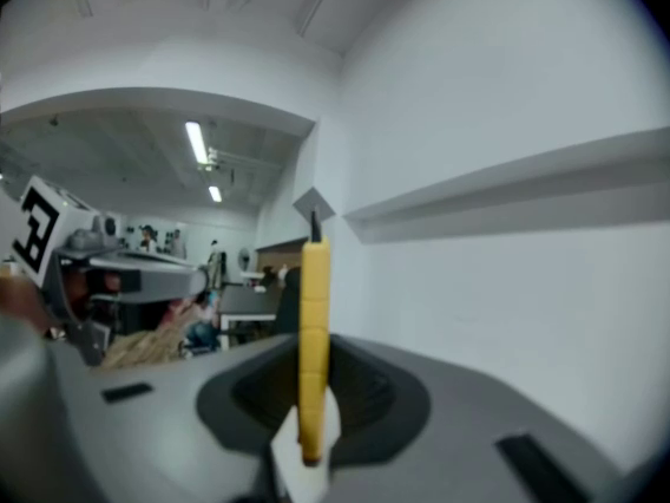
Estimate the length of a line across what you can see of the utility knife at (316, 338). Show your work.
Physical span ≈ 1.7 cm
Endpoints: (300, 338), (330, 339)
Span in the image = sqrt((330 - 300)^2 + (339 - 338)^2) = 30 px
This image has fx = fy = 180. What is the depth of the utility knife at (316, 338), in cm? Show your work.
Distance = focal length * physical span / span in the image = 180 * 1.7 / 30 = 10.2 cm
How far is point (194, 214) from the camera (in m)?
5.451
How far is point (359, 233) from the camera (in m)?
1.038
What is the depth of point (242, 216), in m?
6.234
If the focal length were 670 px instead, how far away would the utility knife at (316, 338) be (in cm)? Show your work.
Distance = focal length * physical span / span in the image = 670 * 1.7 / 30 = 38.0 cm
